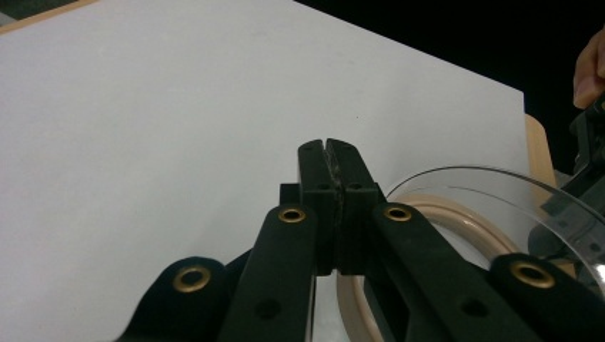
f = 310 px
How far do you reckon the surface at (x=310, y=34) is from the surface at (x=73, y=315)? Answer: roughly 381 millimeters
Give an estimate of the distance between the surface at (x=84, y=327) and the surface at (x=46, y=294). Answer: roughly 28 millimeters
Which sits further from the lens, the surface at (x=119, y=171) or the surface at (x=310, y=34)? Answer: the surface at (x=310, y=34)
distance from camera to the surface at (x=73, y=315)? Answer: roughly 158 millimeters
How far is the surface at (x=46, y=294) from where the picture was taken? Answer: roughly 161 millimeters
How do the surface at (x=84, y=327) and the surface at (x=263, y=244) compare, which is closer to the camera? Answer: the surface at (x=263, y=244)
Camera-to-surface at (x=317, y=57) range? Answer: roughly 374 millimeters
